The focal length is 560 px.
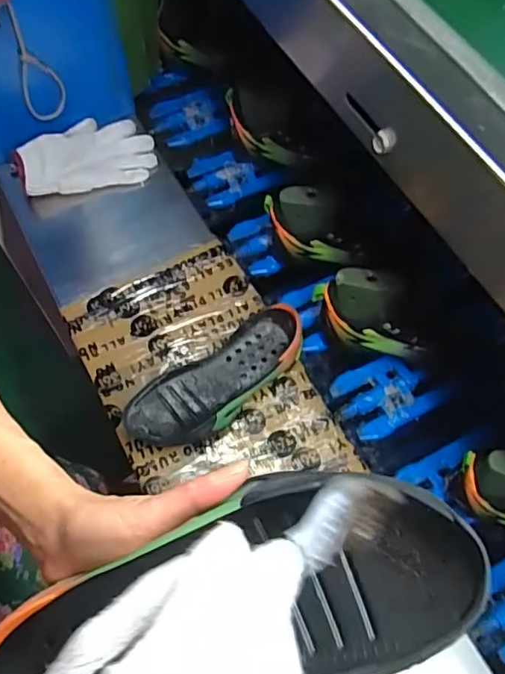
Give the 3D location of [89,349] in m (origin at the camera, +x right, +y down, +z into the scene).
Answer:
(-0.207, 0.017, 0.702)

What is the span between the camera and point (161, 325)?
725mm

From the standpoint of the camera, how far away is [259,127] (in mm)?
821

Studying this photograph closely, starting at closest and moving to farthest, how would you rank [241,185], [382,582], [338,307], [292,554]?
[292,554] → [382,582] → [338,307] → [241,185]

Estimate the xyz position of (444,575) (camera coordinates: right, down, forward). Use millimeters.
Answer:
(82, 102, 237)

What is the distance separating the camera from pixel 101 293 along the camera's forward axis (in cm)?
74.2

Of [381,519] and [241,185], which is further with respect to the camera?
[241,185]

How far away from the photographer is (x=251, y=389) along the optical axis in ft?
2.215

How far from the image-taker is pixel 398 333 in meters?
0.685

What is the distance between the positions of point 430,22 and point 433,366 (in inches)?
16.48

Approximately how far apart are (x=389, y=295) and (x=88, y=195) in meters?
0.458

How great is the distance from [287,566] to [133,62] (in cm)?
82.7

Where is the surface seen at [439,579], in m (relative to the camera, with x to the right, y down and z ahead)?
(0.080, 0.104, 0.238)

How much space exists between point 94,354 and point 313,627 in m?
0.515

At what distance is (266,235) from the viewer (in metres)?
0.824

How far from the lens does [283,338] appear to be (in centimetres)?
69.2

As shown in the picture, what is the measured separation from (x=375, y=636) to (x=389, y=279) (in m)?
0.481

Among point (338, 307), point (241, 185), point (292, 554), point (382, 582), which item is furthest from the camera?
point (241, 185)

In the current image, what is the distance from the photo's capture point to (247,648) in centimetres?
19.2

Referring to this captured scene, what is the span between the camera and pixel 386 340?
0.700m

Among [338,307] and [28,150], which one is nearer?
[338,307]

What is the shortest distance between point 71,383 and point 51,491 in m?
1.095

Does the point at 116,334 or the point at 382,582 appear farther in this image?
the point at 116,334
